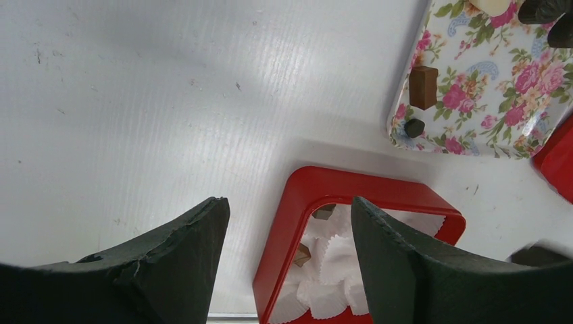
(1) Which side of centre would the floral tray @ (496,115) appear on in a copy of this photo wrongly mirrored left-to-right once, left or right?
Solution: left
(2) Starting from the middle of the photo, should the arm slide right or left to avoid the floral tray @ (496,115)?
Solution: left
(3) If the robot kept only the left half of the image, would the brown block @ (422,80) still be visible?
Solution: no
